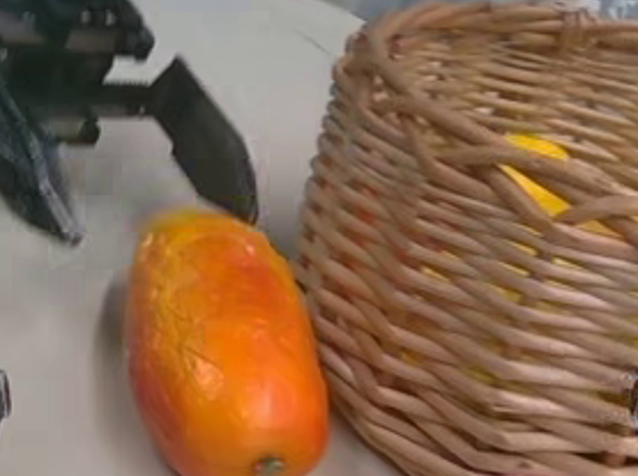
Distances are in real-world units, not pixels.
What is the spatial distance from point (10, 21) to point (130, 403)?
13.6cm

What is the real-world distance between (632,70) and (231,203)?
0.561 ft

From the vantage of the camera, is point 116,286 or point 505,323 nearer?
point 505,323

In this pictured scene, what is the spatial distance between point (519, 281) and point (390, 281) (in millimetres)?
39

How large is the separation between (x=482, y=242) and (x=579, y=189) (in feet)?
0.083

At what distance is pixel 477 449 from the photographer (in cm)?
24.2

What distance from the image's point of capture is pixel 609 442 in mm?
228

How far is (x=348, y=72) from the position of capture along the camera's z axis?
272mm

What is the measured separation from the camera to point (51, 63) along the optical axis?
32.2 cm

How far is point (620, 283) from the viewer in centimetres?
21.2

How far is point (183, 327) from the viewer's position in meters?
0.246

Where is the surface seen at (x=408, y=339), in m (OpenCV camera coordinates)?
(0.024, 0.027, 0.243)

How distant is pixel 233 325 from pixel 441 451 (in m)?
0.068

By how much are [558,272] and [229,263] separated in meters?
0.097

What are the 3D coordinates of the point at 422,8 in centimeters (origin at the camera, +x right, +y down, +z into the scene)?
(3.5, -7.8, 32.4)

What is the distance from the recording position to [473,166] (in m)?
0.222

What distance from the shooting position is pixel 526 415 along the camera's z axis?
23.5cm

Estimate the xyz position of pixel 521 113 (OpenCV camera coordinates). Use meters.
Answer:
(0.081, -0.049, 0.382)

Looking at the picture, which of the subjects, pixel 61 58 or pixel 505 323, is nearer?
pixel 505 323

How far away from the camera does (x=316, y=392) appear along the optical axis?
24.3 centimetres

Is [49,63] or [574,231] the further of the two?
[49,63]
